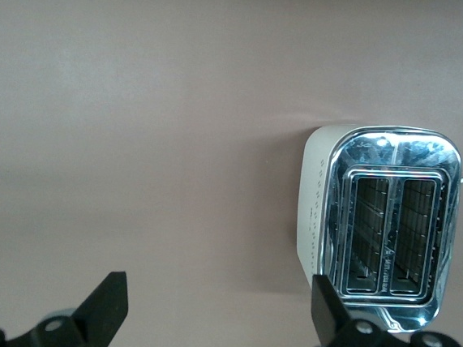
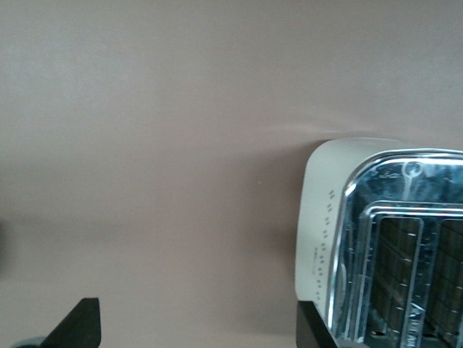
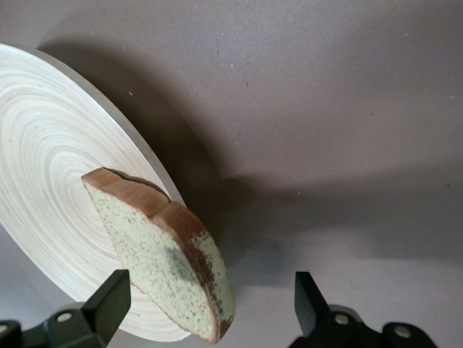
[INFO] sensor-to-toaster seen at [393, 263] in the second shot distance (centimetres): 32.2
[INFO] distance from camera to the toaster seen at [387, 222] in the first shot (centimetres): 35.4
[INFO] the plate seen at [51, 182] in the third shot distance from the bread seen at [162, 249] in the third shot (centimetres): 18.8
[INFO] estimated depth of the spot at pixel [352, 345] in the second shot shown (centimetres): 30.4
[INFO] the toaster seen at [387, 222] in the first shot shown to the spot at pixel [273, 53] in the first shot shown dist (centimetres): 30.9
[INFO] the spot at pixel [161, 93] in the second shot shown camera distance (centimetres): 44.5
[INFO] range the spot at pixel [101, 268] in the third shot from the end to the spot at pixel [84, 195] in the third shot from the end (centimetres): 13.4
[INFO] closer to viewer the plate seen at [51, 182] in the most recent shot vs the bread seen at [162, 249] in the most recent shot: bread
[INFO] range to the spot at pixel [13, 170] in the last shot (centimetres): 28.8
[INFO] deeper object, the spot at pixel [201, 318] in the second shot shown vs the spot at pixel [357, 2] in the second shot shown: spot at pixel [201, 318] in the second shot shown
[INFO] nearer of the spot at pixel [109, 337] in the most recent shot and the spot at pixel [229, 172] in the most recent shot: spot at pixel [109, 337] in the most recent shot
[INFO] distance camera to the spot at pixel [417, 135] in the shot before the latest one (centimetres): 45.5
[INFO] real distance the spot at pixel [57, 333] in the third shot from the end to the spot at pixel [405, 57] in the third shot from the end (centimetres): 56.6
